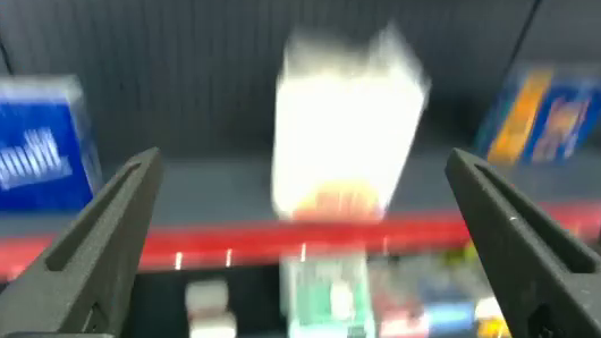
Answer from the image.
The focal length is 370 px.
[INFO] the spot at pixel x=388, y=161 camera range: 43 centimeters
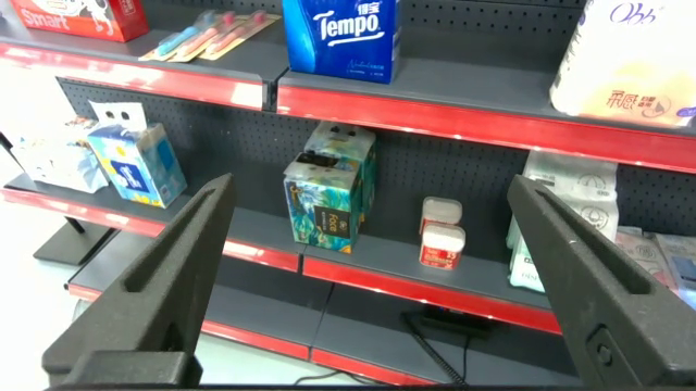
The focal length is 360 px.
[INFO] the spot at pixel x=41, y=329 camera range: 108 centimeters
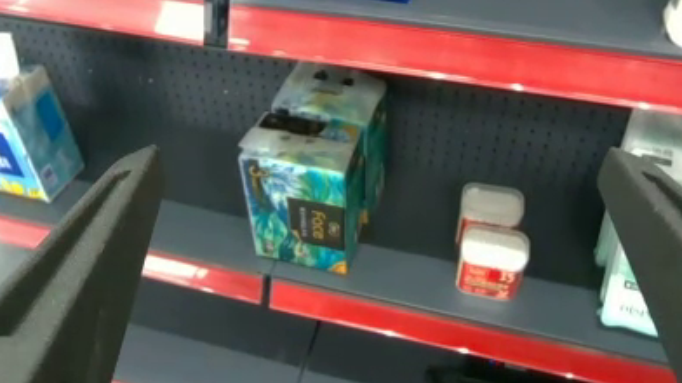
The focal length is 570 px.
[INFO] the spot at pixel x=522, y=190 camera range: 88 centimeters
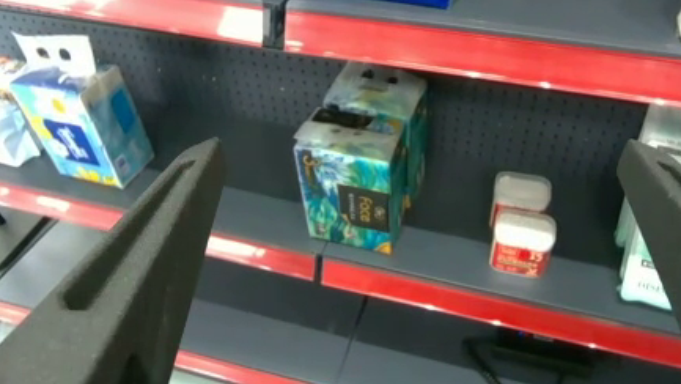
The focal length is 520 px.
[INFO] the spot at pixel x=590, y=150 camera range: 80 centimeters
